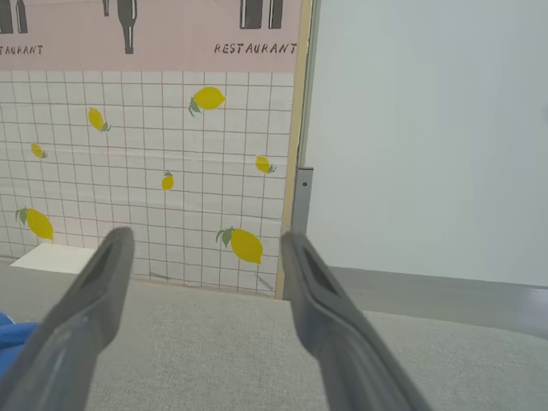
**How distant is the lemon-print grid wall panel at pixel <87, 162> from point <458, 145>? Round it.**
They're about 94 cm apart.

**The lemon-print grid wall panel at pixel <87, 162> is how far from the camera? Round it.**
I'd estimate 90 cm.

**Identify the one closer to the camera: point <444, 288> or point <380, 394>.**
That would be point <380, 394>.

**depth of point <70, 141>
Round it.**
I'd say 89 cm.

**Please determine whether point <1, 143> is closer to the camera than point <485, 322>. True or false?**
true

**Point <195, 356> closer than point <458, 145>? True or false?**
true

